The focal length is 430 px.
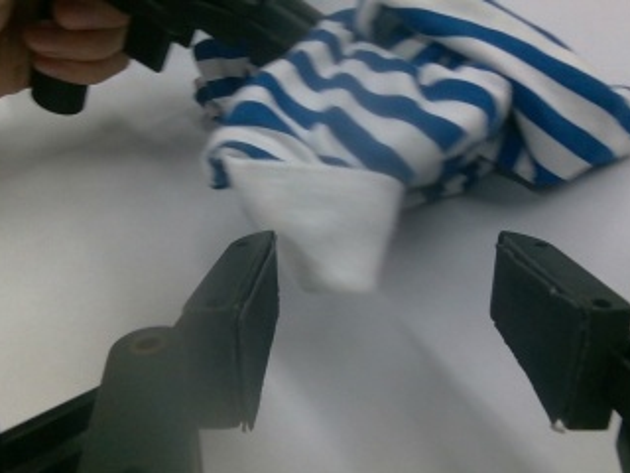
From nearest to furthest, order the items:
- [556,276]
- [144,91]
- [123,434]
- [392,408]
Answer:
[123,434] → [556,276] → [392,408] → [144,91]

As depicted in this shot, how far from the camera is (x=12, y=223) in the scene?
0.700 feet

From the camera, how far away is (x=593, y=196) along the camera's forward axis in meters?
0.171

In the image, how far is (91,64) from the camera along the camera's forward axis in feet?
0.679

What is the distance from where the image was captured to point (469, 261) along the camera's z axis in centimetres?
16.0

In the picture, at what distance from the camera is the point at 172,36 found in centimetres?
18.2

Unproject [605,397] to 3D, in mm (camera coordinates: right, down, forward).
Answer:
(49, 27, 68)

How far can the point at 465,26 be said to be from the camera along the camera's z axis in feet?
0.504

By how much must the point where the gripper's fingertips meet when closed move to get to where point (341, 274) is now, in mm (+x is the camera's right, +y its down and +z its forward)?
(-10, 4, 2)

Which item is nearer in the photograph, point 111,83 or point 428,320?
point 428,320

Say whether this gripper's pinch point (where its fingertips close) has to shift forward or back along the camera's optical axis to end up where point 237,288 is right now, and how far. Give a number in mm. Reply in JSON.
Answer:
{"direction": "back", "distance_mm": 35}

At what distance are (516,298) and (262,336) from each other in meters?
0.053

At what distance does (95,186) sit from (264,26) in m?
0.118

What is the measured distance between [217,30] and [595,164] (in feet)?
0.547

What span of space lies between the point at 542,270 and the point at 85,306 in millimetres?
165

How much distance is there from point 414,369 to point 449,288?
1.34 inches

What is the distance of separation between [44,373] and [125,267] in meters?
0.047

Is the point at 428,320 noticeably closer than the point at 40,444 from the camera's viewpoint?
No

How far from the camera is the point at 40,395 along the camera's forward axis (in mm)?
153

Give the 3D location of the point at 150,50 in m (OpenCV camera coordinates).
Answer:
(-0.070, -0.080, 0.188)

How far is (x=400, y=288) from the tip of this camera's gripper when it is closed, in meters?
0.049

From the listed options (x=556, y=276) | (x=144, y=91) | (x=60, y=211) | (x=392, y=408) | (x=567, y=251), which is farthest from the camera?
(x=144, y=91)

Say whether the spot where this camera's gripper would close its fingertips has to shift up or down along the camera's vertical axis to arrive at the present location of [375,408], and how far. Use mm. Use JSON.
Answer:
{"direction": "down", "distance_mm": 47}

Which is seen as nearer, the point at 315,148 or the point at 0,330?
the point at 315,148

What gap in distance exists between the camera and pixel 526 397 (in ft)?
0.411

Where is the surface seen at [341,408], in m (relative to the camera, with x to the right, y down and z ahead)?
(0.009, 0.053, 0.133)

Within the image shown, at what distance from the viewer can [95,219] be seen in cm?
20.7
